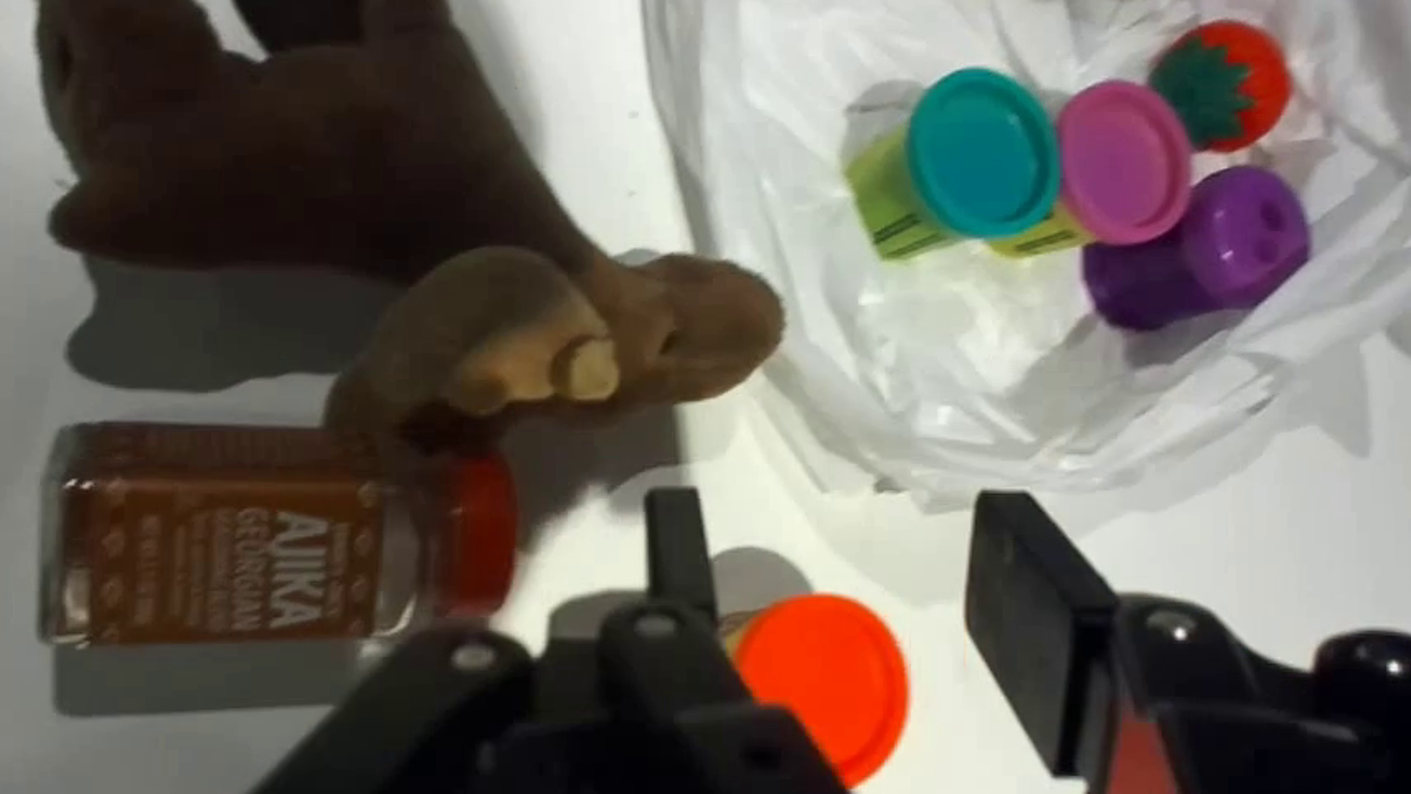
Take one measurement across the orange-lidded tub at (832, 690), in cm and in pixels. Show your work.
Actual span ≈ 5.0 cm
Edges: (765, 608), (899, 737)
Apparent span = √((899 − 765)² + (737 − 608)²) = 186 px
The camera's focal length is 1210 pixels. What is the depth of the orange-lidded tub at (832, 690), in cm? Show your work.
Depth = focal length × actual span ÷ apparent span = 1210 × 5.0 ÷ 186 = 32.5 cm
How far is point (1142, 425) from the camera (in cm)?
35.7
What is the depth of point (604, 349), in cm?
29.8
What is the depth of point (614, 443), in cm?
36.1
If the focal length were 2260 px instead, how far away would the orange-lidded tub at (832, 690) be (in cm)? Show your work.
Depth = focal length × actual span ÷ apparent span = 2260 × 5.0 ÷ 186 = 60.8 cm
